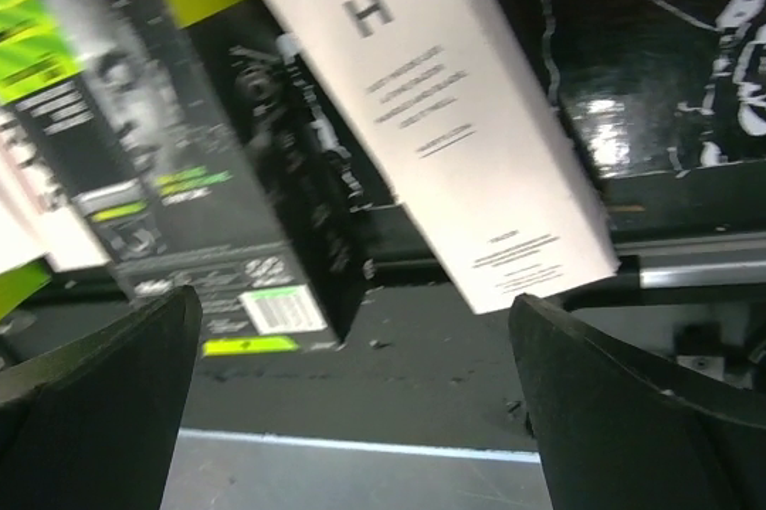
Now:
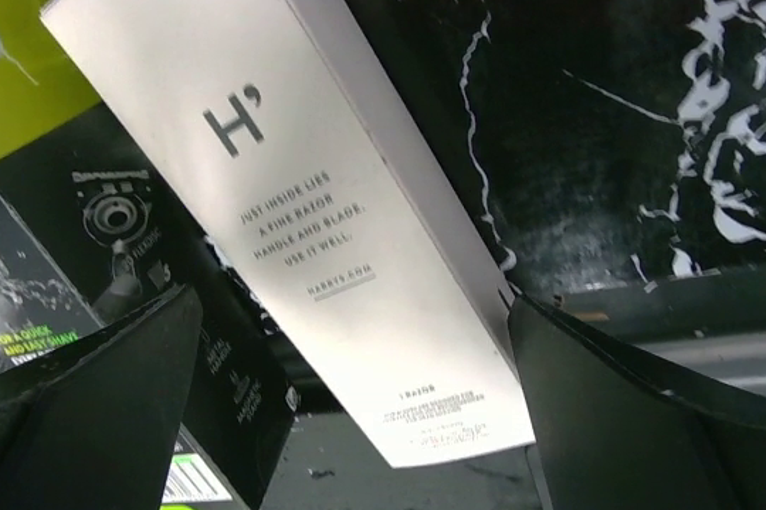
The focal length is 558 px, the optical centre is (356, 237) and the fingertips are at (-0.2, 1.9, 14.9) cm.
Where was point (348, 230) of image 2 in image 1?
[454, 93]
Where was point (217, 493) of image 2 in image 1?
[312, 324]
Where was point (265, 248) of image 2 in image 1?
[383, 115]
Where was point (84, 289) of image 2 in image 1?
[239, 135]
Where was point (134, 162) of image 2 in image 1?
[270, 48]
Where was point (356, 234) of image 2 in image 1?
[460, 96]
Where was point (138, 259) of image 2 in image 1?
[272, 123]
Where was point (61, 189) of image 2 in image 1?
[223, 58]
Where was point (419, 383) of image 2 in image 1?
[505, 229]
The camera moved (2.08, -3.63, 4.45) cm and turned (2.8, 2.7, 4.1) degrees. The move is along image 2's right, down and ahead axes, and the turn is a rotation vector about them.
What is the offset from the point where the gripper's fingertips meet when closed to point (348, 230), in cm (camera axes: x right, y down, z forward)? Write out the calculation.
Same point in image 1: (454, 93)
Lens distortion: small
With the camera's turn undone = (454, 93) rotated by (-2.8, -2.7, -4.1) degrees = (417, 117)
Disparity in y = 117 - 230 = -113 px
Pixels from centre = 117 - 237 = -120 px
Depth = (focal length * move down - pixels from centre * move ahead) / disparity = (558 * (-3.63) - (-120) * 4.45) / (-113) = (-2025.54 - (-534)) / (-113) = -1491.54 / (-113) = 13.2 cm
Right of the camera = (x - centre x) * depth / focal length = (348 - 356) * 13.2 / 558 = -0.2 cm
Down from the camera = (y - centre y) * depth / focal length = (230 - 237) * 13.2 / 558 = -0.2 cm
From the fingertips = (right, down, depth) - fingertips = (-0.2, -0.2, 13.2) - (-0.2, 1.9, 14.9) = (0.0, -2.1, -1.7) cm
Between the fingers? no
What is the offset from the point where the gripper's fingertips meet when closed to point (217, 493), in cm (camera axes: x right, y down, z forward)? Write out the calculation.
Same point in image 1: (312, 324)
Lens distortion: small
With the camera's turn undone = (312, 324) rotated by (-2.8, -2.7, -4.1) degrees = (292, 357)
Disparity in y = 357 - 493 = -136 px
Pixels from centre = 357 - 237 = 120 px
Depth = (focal length * move down - pixels from centre * move ahead) / disparity = (558 * (-3.63) - 120 * 4.45) / (-136) = (-2025.54 - 534) / (-136) = -2559.54 / (-136) = 18.8 cm
Right of the camera ≈ -4.7 cm
Down from the camera ≈ 8.8 cm
From the fingertips = (right, down, depth) - fingertips = (-4.7, 8.8, 18.8) - (-0.2, 1.9, 14.9) = (-4.5, 6.9, 3.9) cm
Between the fingers? no
